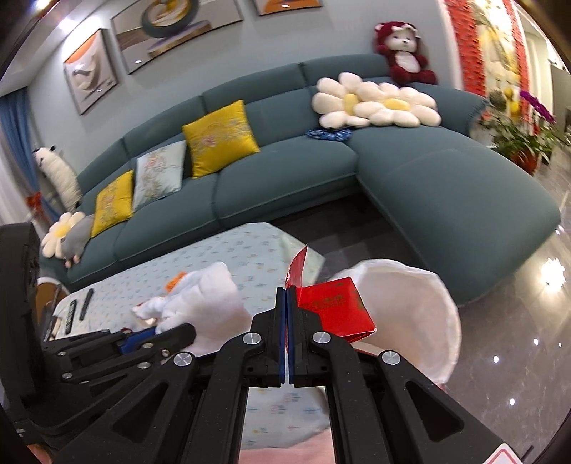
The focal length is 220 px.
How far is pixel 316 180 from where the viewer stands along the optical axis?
3.121 ft

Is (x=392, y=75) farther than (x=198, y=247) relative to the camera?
Yes

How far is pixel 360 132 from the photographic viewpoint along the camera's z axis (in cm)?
105.3

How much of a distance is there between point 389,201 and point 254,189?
22.29 inches

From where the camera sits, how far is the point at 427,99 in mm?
943

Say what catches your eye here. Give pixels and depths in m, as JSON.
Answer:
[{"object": "red paper packet", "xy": [335, 307], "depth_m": 0.124}, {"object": "white bag", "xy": [410, 311], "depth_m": 0.388}]

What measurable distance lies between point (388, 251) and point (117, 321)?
3.609ft

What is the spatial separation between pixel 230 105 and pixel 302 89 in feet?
1.647

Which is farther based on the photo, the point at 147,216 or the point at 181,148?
the point at 181,148

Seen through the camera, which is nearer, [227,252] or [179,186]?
[227,252]

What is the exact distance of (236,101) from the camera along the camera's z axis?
48.75 inches

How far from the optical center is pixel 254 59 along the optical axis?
1191 mm

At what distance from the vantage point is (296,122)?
49.81 inches

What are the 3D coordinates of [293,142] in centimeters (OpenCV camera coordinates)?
(3.6, -53.9, 114.2)

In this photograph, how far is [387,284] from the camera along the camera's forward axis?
15.13 inches

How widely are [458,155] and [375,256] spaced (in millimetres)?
597

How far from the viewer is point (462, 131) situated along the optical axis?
863mm

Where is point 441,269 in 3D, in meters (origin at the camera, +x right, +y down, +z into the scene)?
(0.402, 0.075, 0.471)
